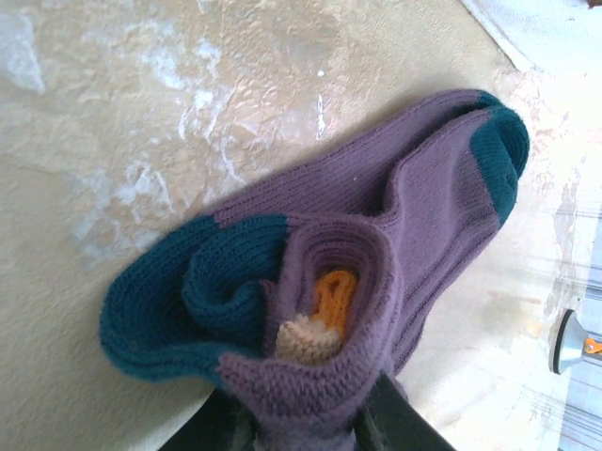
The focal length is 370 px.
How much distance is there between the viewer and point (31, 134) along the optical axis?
6.1cm

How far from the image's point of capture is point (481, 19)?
161 mm

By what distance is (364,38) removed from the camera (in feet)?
0.379

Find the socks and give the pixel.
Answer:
[376,216]

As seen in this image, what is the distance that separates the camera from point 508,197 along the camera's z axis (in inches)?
6.00

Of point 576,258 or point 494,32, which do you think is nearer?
point 494,32

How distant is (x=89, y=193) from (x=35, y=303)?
0.022m

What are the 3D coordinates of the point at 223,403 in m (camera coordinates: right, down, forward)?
(-0.013, 0.033, 0.066)

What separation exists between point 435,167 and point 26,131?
0.109 meters

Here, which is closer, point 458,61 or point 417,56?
point 417,56

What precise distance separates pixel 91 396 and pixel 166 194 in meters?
0.044

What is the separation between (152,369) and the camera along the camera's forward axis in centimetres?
6.9

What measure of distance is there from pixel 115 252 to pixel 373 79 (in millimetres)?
95

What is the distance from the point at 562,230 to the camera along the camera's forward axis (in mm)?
343

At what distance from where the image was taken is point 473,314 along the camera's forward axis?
0.214 metres

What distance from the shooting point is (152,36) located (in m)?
0.072

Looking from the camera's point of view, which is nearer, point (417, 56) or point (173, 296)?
point (173, 296)

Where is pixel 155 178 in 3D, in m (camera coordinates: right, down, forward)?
(-0.030, -0.009, 0.077)
